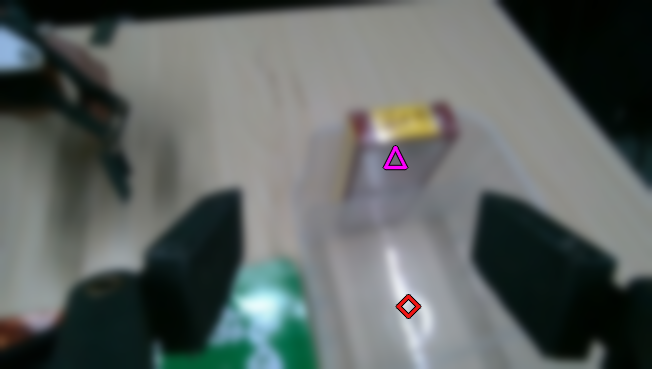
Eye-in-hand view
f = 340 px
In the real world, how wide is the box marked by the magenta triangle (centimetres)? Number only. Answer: 6
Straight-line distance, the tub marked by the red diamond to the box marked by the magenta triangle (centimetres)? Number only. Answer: 13
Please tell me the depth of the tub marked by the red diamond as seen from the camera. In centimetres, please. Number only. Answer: 26
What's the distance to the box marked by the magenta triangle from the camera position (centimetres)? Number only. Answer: 19
